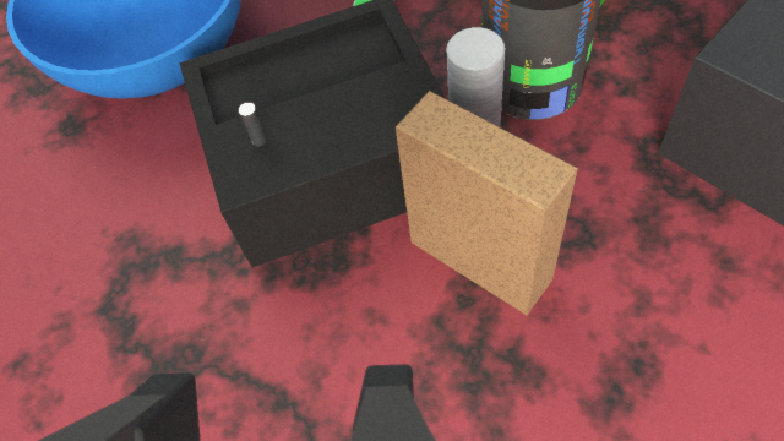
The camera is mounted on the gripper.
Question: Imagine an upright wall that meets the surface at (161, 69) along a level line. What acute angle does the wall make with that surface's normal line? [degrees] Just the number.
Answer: 81

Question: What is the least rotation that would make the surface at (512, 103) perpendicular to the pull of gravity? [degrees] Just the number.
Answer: 90

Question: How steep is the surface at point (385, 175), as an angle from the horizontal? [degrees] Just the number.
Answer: 90

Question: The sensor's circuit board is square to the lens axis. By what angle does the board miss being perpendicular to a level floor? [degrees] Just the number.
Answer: 59

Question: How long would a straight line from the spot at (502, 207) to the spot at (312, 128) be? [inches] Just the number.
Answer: 4

